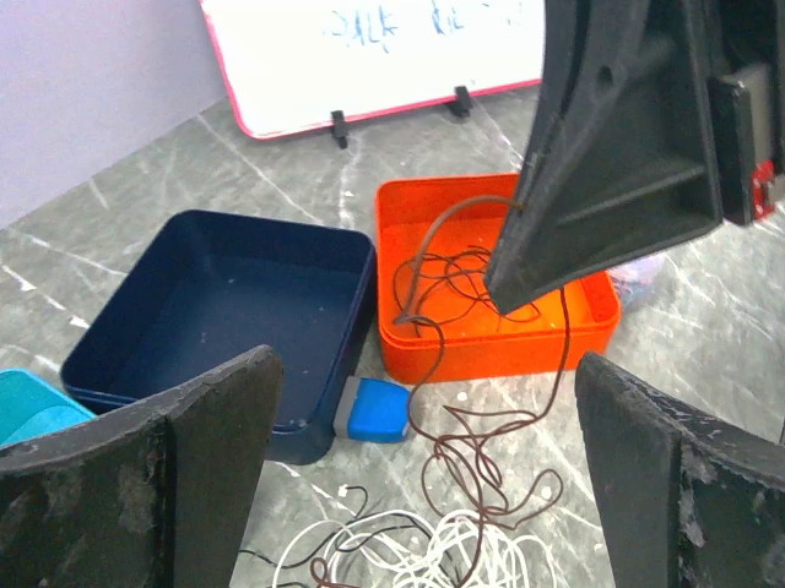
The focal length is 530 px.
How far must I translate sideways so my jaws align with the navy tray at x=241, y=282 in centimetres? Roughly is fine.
18 cm left, approximately.
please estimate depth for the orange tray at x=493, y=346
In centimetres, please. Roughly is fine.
Roughly 39 cm.
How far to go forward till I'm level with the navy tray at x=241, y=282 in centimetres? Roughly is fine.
I'd say 23 cm.
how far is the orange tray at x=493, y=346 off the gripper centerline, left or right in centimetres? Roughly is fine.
My estimate is 4 cm right.
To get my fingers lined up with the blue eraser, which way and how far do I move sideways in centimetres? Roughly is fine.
5 cm left or so.
